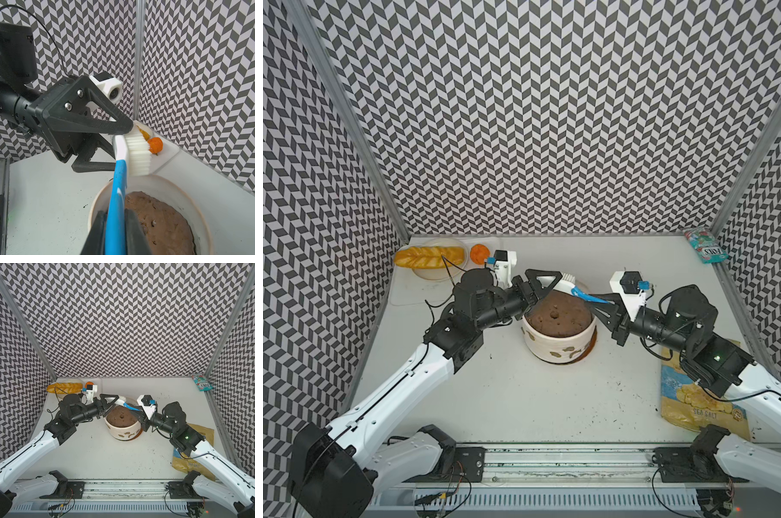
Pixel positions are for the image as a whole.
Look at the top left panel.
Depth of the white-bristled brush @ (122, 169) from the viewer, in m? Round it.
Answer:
Roughly 0.12 m.
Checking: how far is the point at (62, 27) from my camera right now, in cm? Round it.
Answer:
Estimated at 51 cm.
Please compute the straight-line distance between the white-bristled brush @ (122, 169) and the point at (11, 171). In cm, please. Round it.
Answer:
About 61 cm, straight-line.
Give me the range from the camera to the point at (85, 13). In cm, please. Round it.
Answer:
I'd say 55 cm.
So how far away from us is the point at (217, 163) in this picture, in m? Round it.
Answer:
0.59 m, roughly.
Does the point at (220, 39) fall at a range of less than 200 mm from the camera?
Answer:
no
